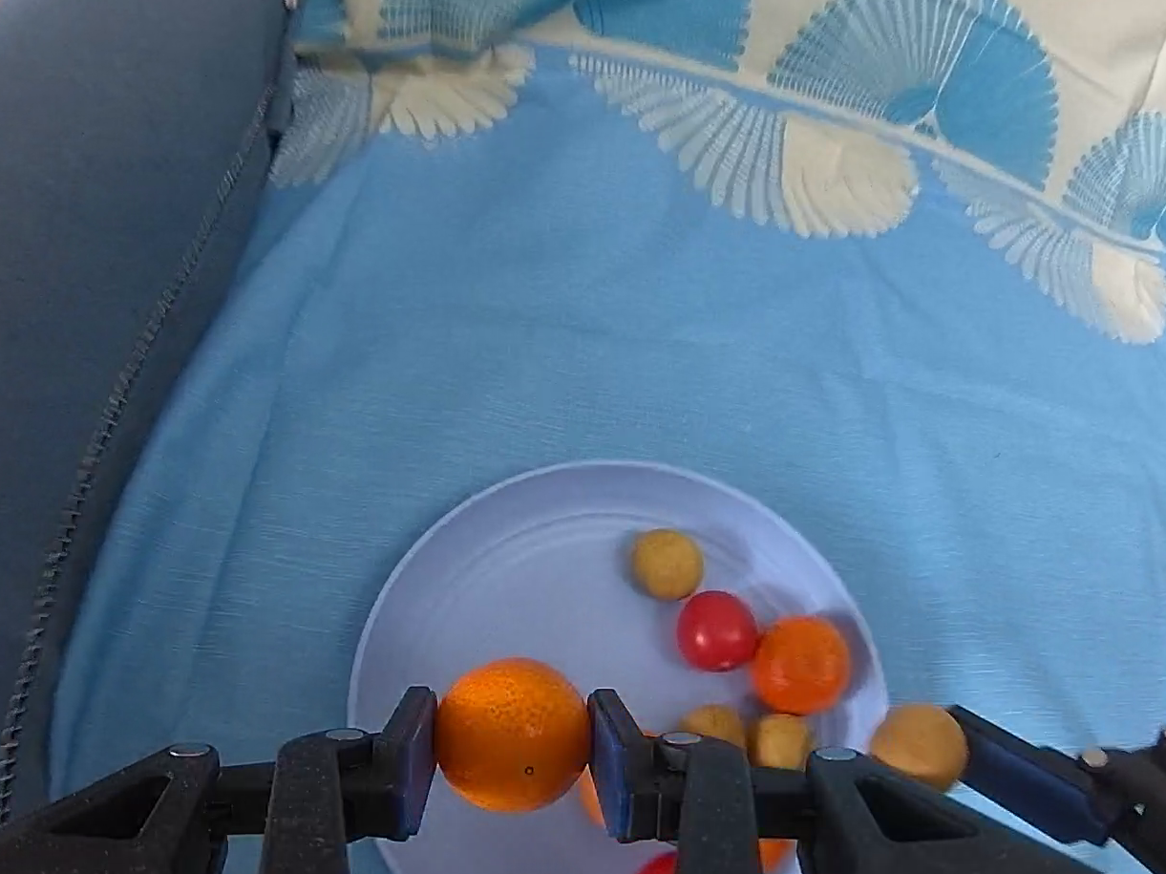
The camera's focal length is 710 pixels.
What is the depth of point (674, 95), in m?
0.40
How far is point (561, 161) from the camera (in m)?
0.38
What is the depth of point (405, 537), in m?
0.28
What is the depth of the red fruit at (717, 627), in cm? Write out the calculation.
Physical size ≈ 3.0 cm
Endpoints: (717, 591), (717, 671)
Size in the image = 671 − 591 = 80 px
Depth = focal length × physical size ÷ size in the image = 710 × 3.0 ÷ 80 = 26.6 cm
